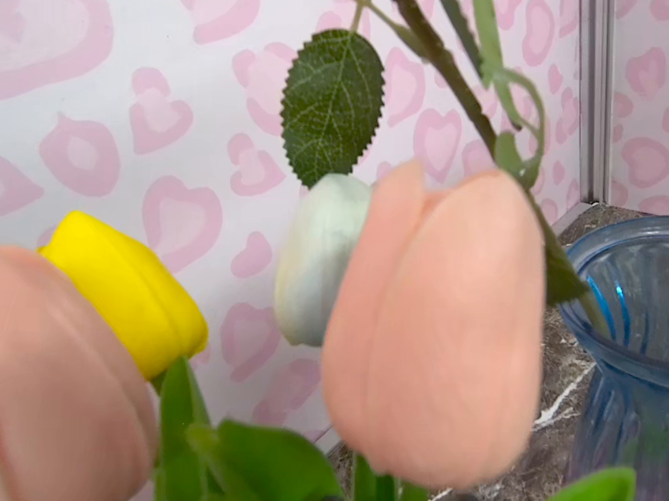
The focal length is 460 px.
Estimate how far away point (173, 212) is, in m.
0.332
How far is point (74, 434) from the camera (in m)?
0.063
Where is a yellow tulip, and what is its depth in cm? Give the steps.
Pixel: (133, 288)
Edges: (65, 217), (186, 358)
Span in pixels = sqrt((186 - 65)**2 + (358 - 217)**2) = 186 px
Real span ~ 4.2 cm
Depth = focal length * real span / span in pixels = 460 * 4.2 / 186 = 10.4 cm
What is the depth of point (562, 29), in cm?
59.0
